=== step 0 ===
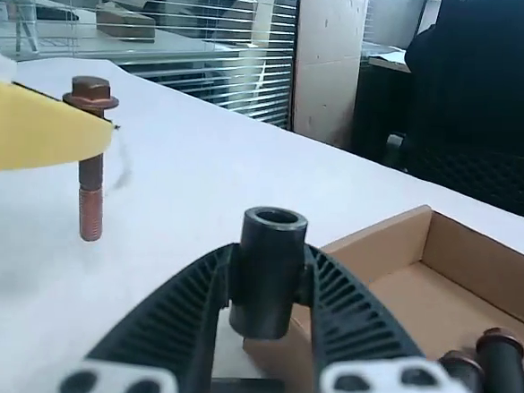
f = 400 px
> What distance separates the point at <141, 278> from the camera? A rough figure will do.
256 millimeters
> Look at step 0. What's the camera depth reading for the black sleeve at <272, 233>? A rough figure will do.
115 millimeters
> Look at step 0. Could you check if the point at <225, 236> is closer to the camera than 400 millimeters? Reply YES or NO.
YES
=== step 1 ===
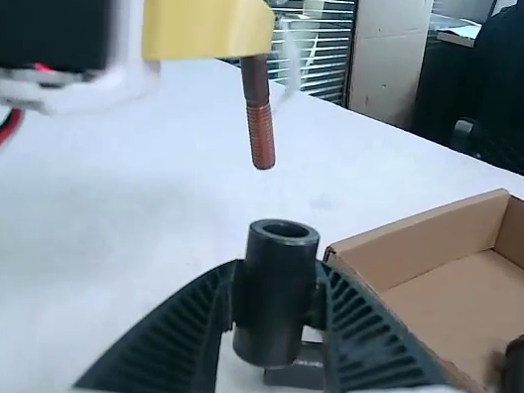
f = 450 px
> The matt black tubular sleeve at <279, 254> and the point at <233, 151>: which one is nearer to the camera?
The matt black tubular sleeve at <279, 254>
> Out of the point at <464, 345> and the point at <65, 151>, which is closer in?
The point at <464, 345>
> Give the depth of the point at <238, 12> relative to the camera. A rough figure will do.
116 millimeters
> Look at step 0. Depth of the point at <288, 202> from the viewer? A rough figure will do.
353 millimeters
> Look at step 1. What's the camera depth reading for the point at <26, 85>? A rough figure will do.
82 millimeters
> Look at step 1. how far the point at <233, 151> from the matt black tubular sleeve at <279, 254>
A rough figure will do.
297 millimeters
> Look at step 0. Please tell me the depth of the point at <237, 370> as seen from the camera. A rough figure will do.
198 millimeters
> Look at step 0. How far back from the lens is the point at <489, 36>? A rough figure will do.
625 millimeters
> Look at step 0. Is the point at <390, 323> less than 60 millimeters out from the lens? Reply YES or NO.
NO
